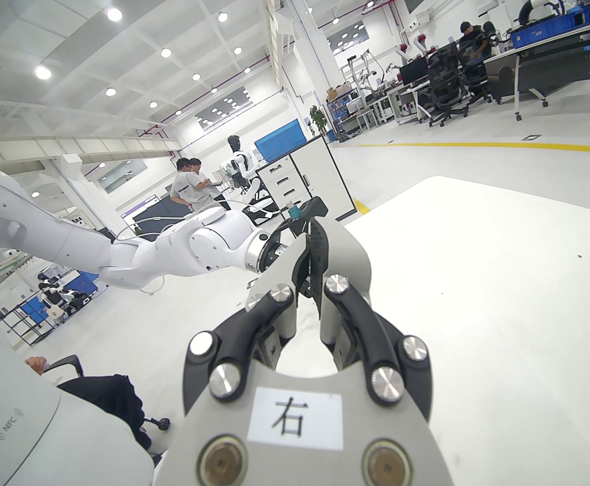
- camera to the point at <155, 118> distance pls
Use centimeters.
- 590.8 centimeters
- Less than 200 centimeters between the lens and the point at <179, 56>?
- No
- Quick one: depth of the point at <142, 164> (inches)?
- 224.0 inches
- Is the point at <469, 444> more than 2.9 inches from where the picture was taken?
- Yes
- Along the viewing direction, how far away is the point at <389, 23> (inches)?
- 215.7 inches
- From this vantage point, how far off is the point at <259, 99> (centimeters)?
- 611.2 centimeters
